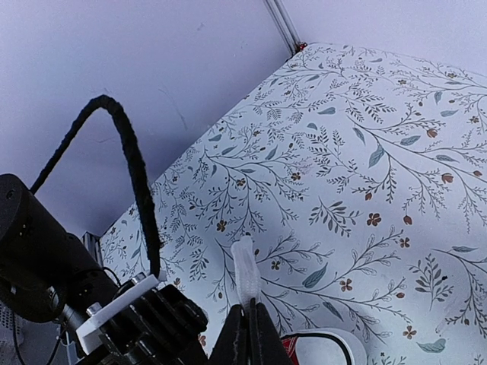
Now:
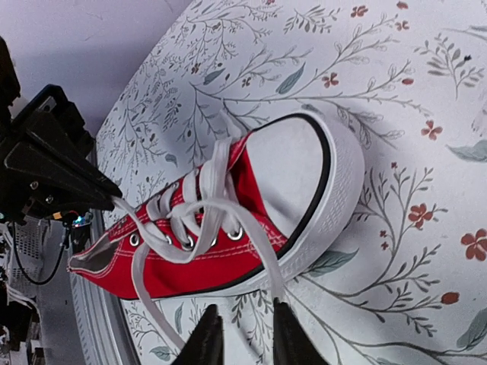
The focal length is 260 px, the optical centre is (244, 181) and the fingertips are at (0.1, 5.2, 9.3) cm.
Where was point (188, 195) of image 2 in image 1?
out of view
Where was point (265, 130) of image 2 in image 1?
[308, 340]
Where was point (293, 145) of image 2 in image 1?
[329, 359]
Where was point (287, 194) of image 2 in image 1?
out of view
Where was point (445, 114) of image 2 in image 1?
[420, 321]
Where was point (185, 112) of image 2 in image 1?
[214, 271]
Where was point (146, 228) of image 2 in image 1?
out of view
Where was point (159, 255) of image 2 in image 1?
out of view
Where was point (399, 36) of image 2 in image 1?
[400, 253]
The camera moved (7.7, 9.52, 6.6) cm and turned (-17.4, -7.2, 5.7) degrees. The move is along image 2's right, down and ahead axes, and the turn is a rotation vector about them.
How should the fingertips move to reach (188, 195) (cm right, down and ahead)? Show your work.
Same point in image 1: out of view, so can't triangulate
Depth by eye ≈ 14.8 cm
Right of the camera = (x - centre x) × depth / focal length = (188 - 244) × 14.8 / 260 = -3.2 cm
Down from the camera = (y - centre y) × depth / focal length = (195 - 181) × 14.8 / 260 = 0.8 cm
From the fingertips = (right, down, depth) - fingertips = (-3.2, 0.8, 14.8) - (0.1, 5.2, 9.3) = (-3.3, -4.4, 5.5) cm
Would the fingertips close on that exact spot? no
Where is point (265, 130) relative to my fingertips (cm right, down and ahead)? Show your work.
Same point in image 1: (308, 340)
Lens distortion: too large to triangulate
Depth by eye ≈ 13.8 cm
Right of the camera = (x - centre x) × depth / focal length = (265 - 244) × 13.8 / 260 = 1.1 cm
Down from the camera = (y - centre y) × depth / focal length = (130 - 181) × 13.8 / 260 = -2.7 cm
From the fingertips = (right, down, depth) - fingertips = (1.1, -2.7, 13.8) - (0.1, 5.2, 9.3) = (1.0, -7.9, 4.5) cm
Would the fingertips close on that exact spot? no
